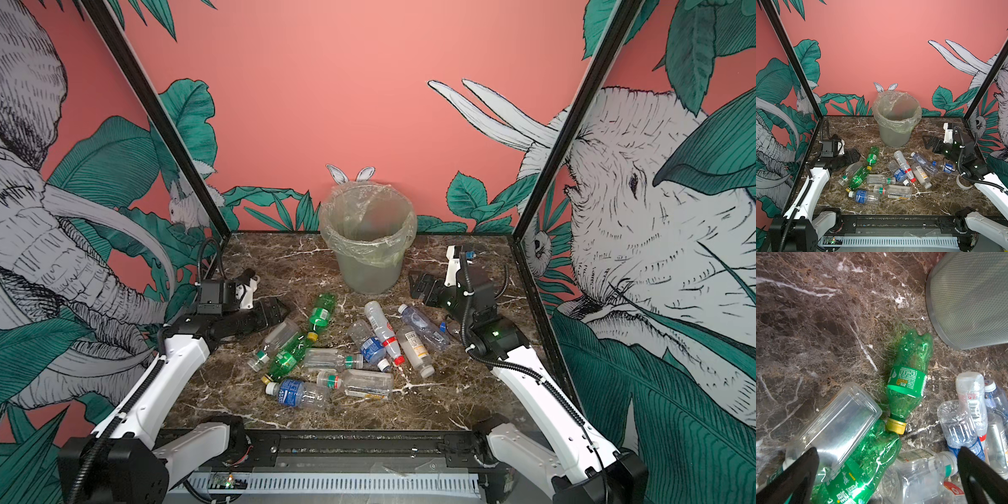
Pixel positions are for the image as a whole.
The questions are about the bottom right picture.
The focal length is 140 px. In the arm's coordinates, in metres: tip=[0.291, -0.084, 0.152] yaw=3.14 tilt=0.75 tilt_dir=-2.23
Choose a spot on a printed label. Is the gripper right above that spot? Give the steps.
Printed label: at (847, 482)
Where the gripper would land: (849, 427)
Error right in the picture ≈ 0.000 m
Error up in the picture ≈ -0.060 m
Picture right, in the arm's axes = (cos(yaw), sin(yaw)) = (cos(3.14), sin(3.14)) = (-1.000, 0.002)
Picture up, in the arm's axes = (-sin(yaw), cos(yaw)) = (-0.002, -1.000)
Move = error right × picture right + error up × picture up = 0.000 × (-1.000, 0.002) + (-0.060) × (-0.002, -1.000) = (0.000, 0.060) m
Target = tip + move = (0.291, -0.084) + (0.000, 0.060) = (0.291, -0.024) m
Length of the move = √(0.000² + 0.060²) = 0.060 m
Lined up (within 0.02 m)? 0.060 ≥ 0.02, so no
